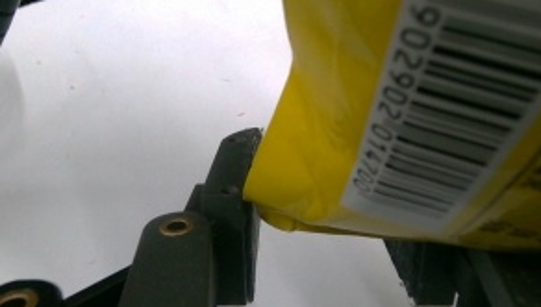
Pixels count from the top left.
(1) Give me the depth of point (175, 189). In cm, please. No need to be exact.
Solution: Somewhere near 21 cm.
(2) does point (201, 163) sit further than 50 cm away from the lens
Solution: No.
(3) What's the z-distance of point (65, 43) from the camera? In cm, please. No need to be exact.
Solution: About 30 cm.
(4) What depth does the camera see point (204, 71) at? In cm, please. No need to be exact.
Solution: 27 cm from the camera.
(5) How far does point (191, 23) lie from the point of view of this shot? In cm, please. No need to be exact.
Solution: I'd say 30 cm.
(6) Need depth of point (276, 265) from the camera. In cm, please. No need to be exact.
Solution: 18 cm from the camera.
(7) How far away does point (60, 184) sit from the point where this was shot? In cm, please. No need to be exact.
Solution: Somewhere near 22 cm.
